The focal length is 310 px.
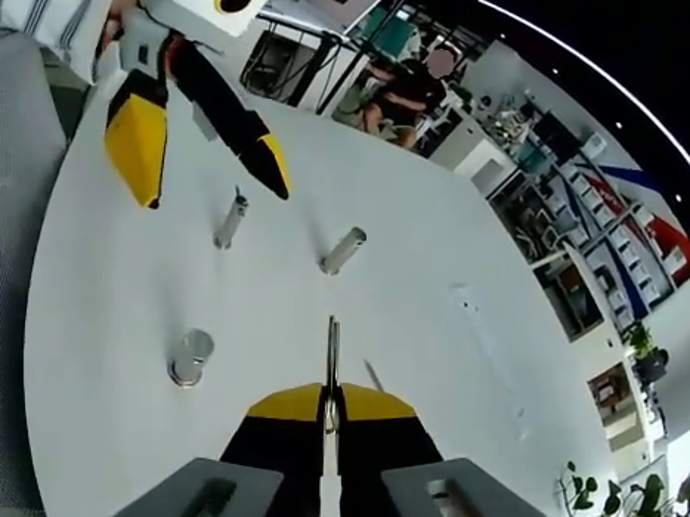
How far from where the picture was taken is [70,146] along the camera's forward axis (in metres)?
0.239

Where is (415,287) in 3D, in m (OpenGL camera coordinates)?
(0.104, -0.042, -0.452)

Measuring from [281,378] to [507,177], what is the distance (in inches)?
162.55

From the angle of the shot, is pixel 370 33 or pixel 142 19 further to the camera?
pixel 370 33

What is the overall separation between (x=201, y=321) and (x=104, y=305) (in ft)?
0.280

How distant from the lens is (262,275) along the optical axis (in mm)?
307

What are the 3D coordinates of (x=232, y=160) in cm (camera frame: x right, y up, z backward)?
(-14.9, 13.2, -38.9)

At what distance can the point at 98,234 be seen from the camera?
0.218 meters

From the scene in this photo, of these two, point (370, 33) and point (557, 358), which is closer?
point (557, 358)

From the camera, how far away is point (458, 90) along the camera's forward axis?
12.146 ft

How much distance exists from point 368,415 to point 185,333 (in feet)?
0.632

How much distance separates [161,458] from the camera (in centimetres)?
15.6

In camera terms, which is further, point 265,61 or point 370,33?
point 265,61

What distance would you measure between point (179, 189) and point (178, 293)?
131mm

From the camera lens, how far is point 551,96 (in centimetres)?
408.6

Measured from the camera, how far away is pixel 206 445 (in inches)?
7.15

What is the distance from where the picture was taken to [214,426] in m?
0.195
